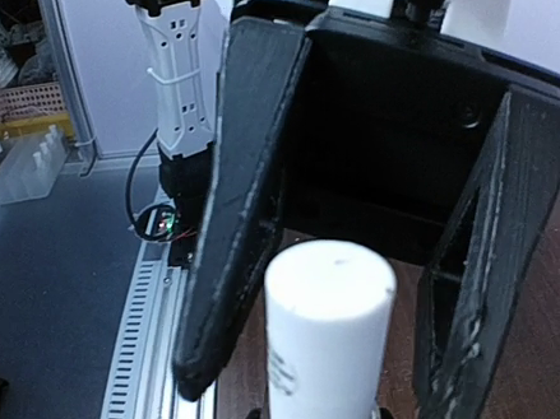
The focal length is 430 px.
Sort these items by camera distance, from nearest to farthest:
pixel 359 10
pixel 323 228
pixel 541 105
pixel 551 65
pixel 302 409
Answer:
pixel 302 409 < pixel 541 105 < pixel 359 10 < pixel 323 228 < pixel 551 65

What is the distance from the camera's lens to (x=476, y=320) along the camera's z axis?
0.060 metres

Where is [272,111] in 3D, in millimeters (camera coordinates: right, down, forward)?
(-2, -18, 79)

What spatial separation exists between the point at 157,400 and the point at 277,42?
44.3cm

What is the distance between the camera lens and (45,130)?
825mm

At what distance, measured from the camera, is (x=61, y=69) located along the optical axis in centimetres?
69.4

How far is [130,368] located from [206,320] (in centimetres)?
46.2

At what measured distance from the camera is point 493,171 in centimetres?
7.1

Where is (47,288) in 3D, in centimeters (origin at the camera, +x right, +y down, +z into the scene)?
(-33.8, 11.5, 56.2)

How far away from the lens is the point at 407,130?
0.103 metres

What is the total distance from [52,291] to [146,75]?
405 mm

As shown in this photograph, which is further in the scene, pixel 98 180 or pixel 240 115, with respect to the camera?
pixel 98 180

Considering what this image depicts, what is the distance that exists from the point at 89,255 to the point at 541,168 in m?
0.644

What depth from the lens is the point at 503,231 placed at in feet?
0.215

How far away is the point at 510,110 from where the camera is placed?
7.6 cm

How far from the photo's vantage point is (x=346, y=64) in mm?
95

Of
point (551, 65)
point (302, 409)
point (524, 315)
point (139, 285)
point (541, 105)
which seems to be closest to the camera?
point (302, 409)

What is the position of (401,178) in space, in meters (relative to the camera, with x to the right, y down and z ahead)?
(0.033, -0.008, 0.114)

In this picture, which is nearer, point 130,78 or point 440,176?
point 440,176

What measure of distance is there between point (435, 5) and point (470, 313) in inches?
2.83

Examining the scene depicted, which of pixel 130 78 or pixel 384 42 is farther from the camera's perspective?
pixel 130 78

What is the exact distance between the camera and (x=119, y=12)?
652 millimetres
